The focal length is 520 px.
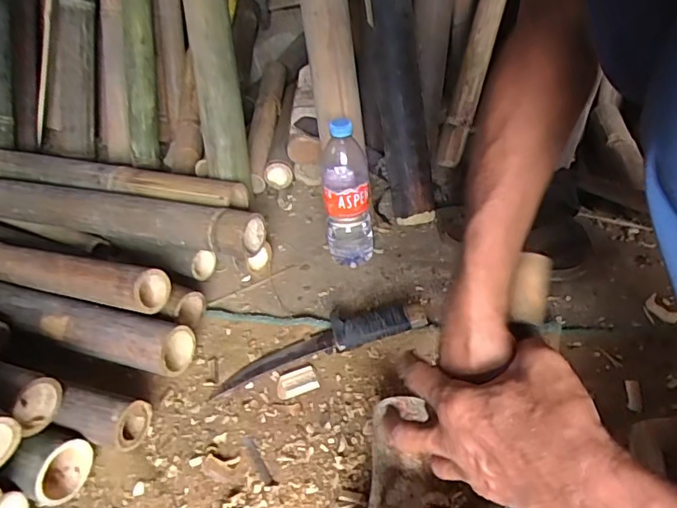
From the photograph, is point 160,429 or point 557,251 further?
point 557,251

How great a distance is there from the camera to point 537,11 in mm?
376

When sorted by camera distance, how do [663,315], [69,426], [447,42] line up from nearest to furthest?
1. [69,426]
2. [663,315]
3. [447,42]

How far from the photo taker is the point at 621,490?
0.824ft

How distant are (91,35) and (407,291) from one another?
2.749 feet

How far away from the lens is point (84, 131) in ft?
3.56

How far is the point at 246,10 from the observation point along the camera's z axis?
117.2 cm

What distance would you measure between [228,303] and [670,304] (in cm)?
63.0

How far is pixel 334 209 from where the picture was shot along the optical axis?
2.461ft

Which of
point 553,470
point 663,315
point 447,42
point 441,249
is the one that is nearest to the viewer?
point 553,470

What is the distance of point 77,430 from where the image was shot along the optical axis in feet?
1.94

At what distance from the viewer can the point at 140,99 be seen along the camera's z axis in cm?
105.9

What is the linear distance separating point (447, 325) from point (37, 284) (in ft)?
2.09

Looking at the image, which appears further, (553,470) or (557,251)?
(557,251)

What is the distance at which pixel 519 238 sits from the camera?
0.38m

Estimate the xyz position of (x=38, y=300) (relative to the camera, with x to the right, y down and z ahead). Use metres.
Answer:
(-0.404, 0.063, 0.732)

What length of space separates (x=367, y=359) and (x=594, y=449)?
0.42m

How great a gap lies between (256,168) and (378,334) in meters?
0.42

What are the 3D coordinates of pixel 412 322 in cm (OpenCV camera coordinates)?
(9.9, 9.1, 68.7)

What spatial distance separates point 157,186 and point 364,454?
517 millimetres

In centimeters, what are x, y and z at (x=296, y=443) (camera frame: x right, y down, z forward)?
(-4.8, 21.7, 60.1)

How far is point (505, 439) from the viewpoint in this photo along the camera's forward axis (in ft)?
0.99

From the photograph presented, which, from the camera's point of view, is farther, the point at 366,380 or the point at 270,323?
the point at 270,323
